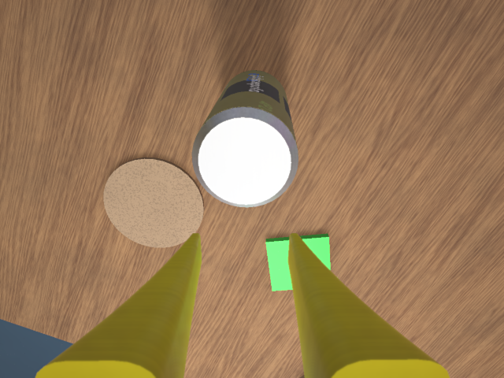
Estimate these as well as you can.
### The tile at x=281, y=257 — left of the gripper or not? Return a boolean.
False

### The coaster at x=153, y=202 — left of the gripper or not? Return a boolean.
True

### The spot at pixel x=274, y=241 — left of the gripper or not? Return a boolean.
False

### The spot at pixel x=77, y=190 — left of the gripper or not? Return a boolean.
True

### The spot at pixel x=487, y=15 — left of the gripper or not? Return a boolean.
False

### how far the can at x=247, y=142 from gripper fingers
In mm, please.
Roughly 61 mm

